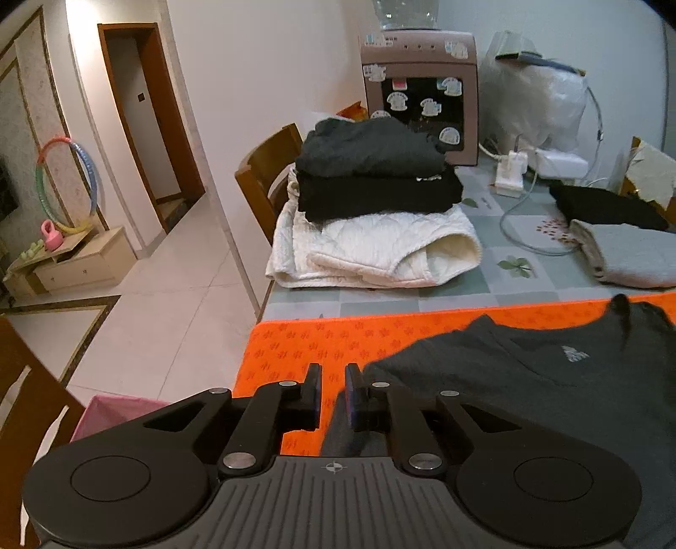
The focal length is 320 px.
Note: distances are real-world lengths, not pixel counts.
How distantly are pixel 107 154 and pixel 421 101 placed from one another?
224.6cm

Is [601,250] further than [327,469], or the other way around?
[601,250]

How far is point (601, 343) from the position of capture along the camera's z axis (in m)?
0.268

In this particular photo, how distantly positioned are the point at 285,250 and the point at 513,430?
37.7 centimetres

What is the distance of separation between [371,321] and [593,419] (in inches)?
10.73

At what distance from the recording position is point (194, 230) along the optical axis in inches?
95.60

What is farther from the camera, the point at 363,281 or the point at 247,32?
the point at 247,32

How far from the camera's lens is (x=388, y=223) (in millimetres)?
394

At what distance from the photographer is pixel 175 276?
6.413 feet

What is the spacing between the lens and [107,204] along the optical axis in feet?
6.368

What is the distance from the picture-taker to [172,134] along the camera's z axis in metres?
2.676

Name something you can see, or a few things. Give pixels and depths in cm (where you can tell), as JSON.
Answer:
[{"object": "doorway", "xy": [148, 122], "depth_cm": 256.8}, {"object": "hoop", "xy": [67, 186]}, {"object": "orange mat", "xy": [338, 338], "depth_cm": 35.1}, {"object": "tiled floor", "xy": [160, 295], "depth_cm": 181.1}]

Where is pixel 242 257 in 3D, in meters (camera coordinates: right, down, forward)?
(-0.372, -0.151, 1.243)

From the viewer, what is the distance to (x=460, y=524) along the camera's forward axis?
0.132ft

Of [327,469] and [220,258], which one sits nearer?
[327,469]

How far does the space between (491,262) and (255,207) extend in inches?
15.85

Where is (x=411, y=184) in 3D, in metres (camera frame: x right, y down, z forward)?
(0.105, -0.149, 0.401)

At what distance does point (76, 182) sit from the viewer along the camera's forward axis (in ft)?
5.853
